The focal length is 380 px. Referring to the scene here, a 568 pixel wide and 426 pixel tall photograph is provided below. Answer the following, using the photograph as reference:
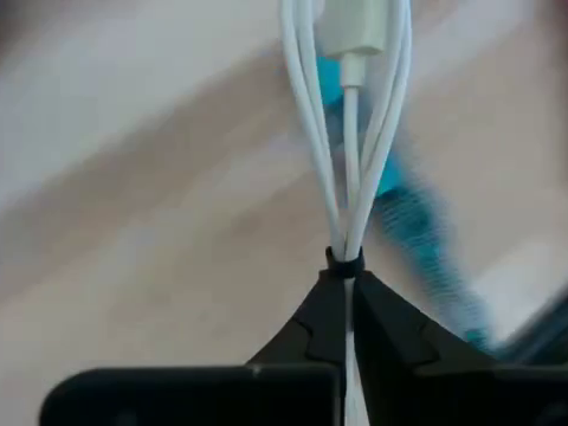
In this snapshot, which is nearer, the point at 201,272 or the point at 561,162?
the point at 201,272

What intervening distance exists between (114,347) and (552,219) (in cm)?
21.9

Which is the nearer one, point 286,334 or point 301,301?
point 286,334

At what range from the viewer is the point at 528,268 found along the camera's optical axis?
0.642 feet

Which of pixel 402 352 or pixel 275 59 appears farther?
pixel 275 59

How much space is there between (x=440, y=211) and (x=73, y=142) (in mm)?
154

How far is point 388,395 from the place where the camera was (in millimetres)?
69

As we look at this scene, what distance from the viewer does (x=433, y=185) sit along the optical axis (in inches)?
6.88

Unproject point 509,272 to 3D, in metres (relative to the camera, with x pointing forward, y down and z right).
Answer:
(0.193, 0.031, 0.119)

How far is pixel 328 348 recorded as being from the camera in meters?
0.063

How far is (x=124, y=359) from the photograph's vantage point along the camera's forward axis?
15.0cm

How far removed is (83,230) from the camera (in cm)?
14.1

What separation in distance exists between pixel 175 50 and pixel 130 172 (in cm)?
4.7

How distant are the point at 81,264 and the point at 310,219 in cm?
8.8

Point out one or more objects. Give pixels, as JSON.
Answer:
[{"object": "thin white bundled USB cable", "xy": [347, 142]}]

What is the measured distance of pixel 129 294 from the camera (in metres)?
0.147

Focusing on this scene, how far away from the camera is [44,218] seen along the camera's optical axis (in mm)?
137

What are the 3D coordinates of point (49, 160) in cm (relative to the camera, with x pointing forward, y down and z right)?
(13.6, -1.8, -8.0)
